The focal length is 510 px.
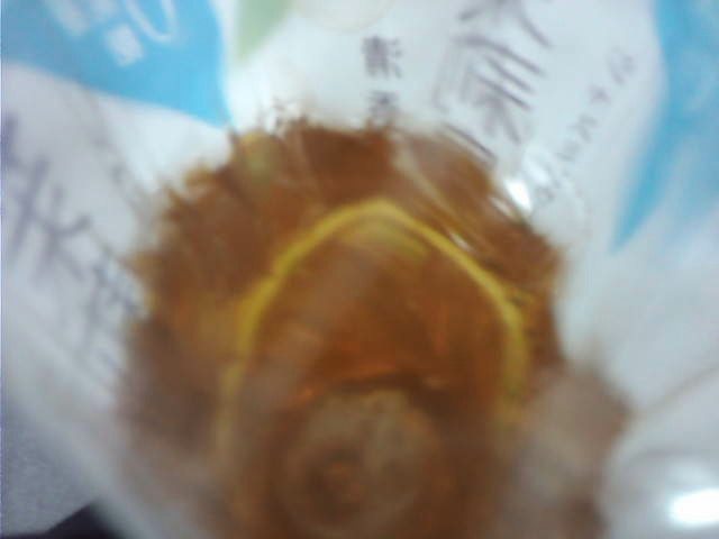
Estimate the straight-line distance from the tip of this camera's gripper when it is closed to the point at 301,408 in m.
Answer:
0.02

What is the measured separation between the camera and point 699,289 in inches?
6.76

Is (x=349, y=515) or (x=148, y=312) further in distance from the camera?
(x=148, y=312)

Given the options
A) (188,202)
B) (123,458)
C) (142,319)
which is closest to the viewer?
(123,458)

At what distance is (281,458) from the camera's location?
0.409ft

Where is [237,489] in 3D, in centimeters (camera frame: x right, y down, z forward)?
(-2.4, 4.0, 9.4)

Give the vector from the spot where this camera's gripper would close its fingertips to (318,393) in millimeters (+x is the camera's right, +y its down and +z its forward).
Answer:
(-14, 4, 15)

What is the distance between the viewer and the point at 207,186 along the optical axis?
17.6 centimetres

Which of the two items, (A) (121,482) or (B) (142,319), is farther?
(B) (142,319)

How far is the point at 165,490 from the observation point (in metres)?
0.08

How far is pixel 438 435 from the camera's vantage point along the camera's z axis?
13.0 cm

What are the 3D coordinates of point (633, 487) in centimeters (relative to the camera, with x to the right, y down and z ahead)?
(6.8, 5.6, 13.2)

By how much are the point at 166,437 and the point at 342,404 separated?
4.6 cm

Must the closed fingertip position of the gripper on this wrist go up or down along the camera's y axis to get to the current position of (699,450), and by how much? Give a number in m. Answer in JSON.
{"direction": "down", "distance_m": 0.018}

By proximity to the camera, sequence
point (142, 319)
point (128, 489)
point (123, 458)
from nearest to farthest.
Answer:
1. point (128, 489)
2. point (123, 458)
3. point (142, 319)

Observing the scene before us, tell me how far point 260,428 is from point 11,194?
0.373 ft

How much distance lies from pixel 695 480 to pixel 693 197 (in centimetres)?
10.8

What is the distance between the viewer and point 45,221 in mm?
154

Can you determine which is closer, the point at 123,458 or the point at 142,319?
the point at 123,458

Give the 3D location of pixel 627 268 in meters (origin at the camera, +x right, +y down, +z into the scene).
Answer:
(0.092, 0.000, 0.181)

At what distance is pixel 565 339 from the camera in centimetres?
16.6

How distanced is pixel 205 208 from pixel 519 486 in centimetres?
13.2

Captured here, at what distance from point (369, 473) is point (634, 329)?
0.329 feet

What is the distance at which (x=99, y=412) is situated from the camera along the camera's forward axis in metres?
0.13

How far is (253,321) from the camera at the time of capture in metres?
0.16

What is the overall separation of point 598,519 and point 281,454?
0.08m

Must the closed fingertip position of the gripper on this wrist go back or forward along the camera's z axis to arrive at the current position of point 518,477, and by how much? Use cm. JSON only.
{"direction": "back", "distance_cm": 4.1}
